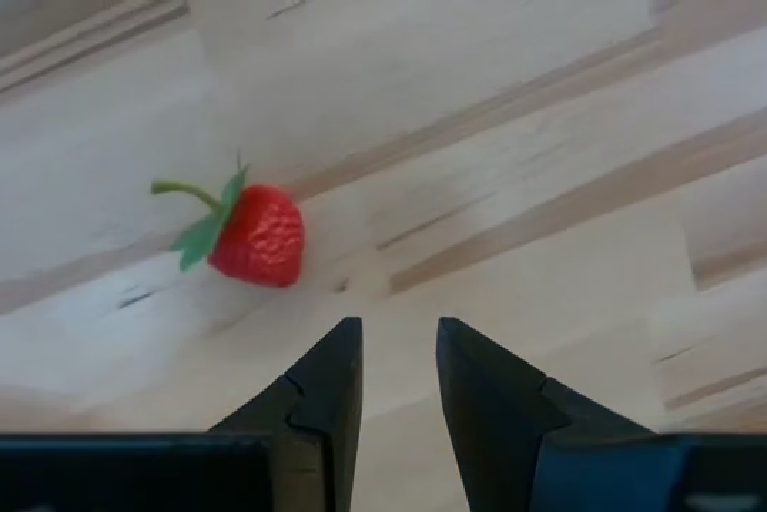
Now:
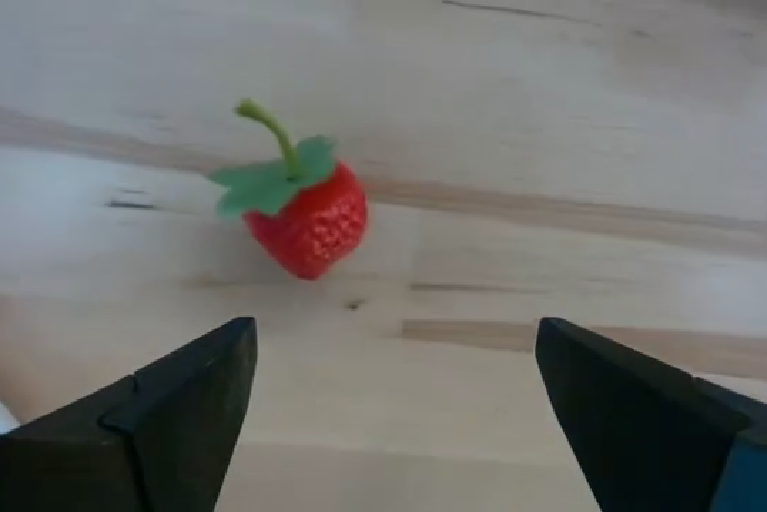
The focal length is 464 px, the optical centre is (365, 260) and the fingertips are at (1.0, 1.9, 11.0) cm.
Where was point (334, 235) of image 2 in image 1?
[275, 243]
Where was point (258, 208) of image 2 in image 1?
[207, 253]
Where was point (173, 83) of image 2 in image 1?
[110, 195]
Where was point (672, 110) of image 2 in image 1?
out of view
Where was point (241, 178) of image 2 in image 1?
[192, 237]
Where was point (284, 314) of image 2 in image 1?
[290, 323]
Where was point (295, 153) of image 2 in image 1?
[218, 196]
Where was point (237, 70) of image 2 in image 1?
[149, 158]
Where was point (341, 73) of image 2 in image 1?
[227, 114]
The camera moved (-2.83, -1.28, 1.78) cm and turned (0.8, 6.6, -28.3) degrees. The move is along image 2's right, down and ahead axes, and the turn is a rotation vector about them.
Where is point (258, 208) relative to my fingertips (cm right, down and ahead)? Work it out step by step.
In image 1: (207, 253)
Lens distortion: small
Corrected for the turn = (207, 253) rotated by (-0.8, -6.6, 28.3) degrees = (169, 168)
Parallax in x = 169 - 258 = -89 px
Pixels from centre = 169 - 365 = -196 px
Depth = (focal length · move right - pixels from centre · move ahead) / parallax = (464 · (-2.83) - (-196) · 1.78) / (-89) = (-1313.12 - (-348.88)) / (-89) = -964.24 / (-89) = 10.8 cm
Right of the camera = (x - centre x) · depth / focal length = (258 - 365) · 10.8 / 464 = -2.5 cm
Down from the camera = (y - centre y) · depth / focal length = (208 - 260) · 10.8 / 464 = -1.2 cm
From the fingertips = (right, down, depth) - fingertips = (-2.5, -1.2, 10.8) - (1.0, 1.9, 11.0) = (-3.5, -3.1, -0.2) cm
Between the fingers? no
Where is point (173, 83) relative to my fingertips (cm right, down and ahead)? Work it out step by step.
In image 1: (110, 195)
Lens distortion: small
Corrected for the turn = (110, 195) rotated by (-0.8, -6.6, 28.3) degrees = (105, 64)
Parallax in x = 105 - 173 = -68 px
Pixels from centre = 105 - 365 = -260 px
Depth = (focal length · move right - pixels from centre · move ahead) / parallax = (464 · (-2.83) - (-260) · 1.78) / (-68) = (-1313.12 - (-462.8)) / (-68) = -850.32 / (-68) = 12.5 cm
Right of the camera = (x - centre x) · depth / focal length = (173 - 365) · 12.5 / 464 = -5.2 cm
Down from the camera = (y - centre y) · depth / focal length = (83 - 260) · 12.5 / 464 = -4.8 cm
From the fingertips = (right, down, depth) - fingertips = (-5.2, -4.8, 12.5) - (1.0, 1.9, 11.0) = (-6.2, -6.7, 1.5) cm
Between the fingers? no
